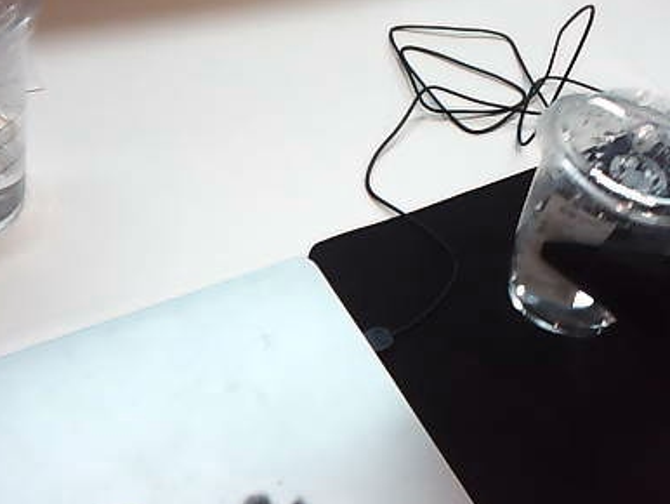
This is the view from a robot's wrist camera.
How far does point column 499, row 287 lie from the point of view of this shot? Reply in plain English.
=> Around 51.0 cm.
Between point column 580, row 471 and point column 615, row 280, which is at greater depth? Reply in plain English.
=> Point column 580, row 471, it's more distant.
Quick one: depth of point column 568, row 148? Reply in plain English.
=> Approximately 36.2 cm.
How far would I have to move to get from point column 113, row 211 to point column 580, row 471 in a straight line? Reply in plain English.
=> About 31.3 cm apart.
